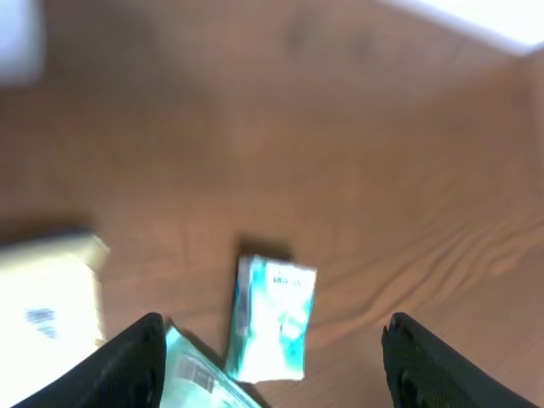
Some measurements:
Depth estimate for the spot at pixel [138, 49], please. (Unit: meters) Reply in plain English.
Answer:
0.247 metres.
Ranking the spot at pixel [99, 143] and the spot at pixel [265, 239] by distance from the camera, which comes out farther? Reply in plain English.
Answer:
It would be the spot at pixel [265, 239].
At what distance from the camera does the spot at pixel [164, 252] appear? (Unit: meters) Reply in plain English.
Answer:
It's about 0.239 metres away.
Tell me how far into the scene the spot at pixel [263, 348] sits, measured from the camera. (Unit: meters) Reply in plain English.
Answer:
Looks like 0.235 metres.
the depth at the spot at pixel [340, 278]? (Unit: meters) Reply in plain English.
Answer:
That's 0.326 metres.
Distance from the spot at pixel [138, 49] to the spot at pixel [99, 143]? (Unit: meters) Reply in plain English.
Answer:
roughly 0.073 metres
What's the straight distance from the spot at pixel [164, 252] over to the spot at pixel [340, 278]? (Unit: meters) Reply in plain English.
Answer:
It comes to 0.160 metres.
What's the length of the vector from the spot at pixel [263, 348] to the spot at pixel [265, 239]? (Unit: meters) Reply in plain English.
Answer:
About 0.082 metres, straight-line.
